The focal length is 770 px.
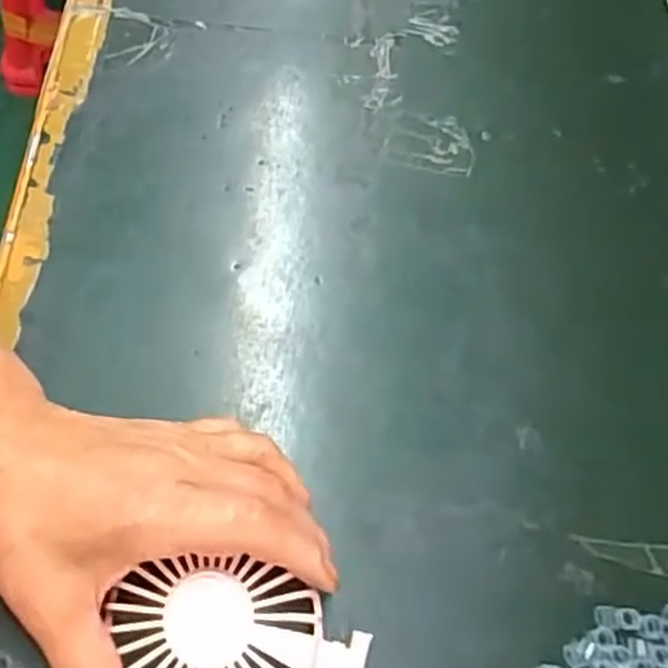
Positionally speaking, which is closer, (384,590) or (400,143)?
(384,590)

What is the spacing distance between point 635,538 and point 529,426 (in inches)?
2.46

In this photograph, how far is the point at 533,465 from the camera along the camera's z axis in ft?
1.281

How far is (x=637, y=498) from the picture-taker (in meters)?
0.392

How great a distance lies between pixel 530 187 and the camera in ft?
1.476

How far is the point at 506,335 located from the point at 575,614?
0.126 metres

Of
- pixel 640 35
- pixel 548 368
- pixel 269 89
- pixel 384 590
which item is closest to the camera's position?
pixel 384 590

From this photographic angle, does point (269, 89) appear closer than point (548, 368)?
No

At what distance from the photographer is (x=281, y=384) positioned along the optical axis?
0.388m

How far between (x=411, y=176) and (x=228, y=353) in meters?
0.149

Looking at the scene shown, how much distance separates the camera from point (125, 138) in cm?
42.3

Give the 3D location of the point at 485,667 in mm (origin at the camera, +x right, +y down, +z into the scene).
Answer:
(60, 135, 357)

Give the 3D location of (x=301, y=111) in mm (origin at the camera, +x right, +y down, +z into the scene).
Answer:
(-19, -134, 447)

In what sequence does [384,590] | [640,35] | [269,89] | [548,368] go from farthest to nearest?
1. [640,35]
2. [269,89]
3. [548,368]
4. [384,590]

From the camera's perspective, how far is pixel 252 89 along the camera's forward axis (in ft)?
1.473

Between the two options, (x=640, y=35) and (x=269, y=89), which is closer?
(x=269, y=89)

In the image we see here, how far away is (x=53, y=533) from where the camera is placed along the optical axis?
0.941ft

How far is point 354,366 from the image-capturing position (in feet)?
1.294

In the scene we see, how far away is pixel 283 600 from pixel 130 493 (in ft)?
0.246

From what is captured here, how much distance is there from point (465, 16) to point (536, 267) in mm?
184

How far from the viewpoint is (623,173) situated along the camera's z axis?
0.457 meters

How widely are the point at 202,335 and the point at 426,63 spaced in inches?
8.98

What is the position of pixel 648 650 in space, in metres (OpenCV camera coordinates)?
(0.126, 0.127, 0.365)
